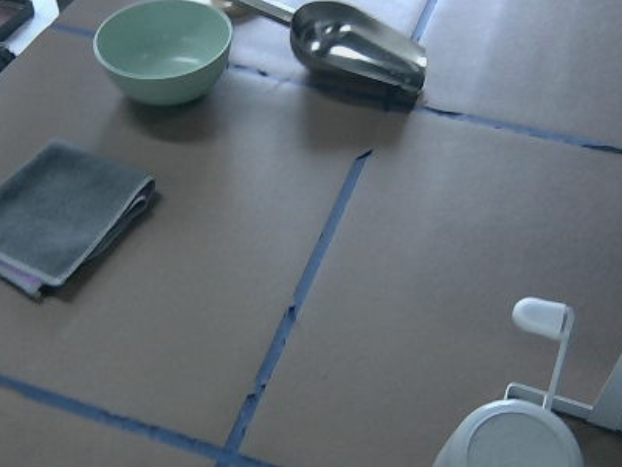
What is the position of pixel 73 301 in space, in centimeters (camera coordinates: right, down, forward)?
(-18.6, 5.4, 56.5)

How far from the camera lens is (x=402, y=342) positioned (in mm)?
537

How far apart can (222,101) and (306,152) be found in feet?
0.377

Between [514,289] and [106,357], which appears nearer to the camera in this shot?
[106,357]

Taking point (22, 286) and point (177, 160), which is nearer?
point (22, 286)

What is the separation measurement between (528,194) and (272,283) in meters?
0.242

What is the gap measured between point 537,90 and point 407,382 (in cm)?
37.3

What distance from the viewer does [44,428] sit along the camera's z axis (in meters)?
0.493

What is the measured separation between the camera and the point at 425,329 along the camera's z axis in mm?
544

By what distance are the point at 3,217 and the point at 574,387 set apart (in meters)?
0.473

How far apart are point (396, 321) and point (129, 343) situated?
20.2 centimetres

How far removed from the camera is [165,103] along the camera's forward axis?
697mm

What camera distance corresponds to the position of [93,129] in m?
0.704

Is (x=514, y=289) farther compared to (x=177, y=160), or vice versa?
(x=177, y=160)

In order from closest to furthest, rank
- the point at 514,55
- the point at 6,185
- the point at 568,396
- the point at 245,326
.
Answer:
1. the point at 568,396
2. the point at 245,326
3. the point at 6,185
4. the point at 514,55

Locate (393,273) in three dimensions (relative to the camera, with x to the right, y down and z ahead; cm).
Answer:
(6.6, 3.3, 58.1)

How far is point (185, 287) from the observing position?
574 millimetres

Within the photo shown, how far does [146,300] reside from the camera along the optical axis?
1.856 feet

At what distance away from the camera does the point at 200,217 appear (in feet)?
2.047

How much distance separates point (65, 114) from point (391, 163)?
1.074 ft

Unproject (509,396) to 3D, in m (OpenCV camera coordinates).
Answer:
(0.139, 0.114, 0.505)

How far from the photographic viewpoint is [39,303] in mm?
564

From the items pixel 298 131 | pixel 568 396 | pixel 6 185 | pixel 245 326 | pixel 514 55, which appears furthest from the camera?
pixel 514 55
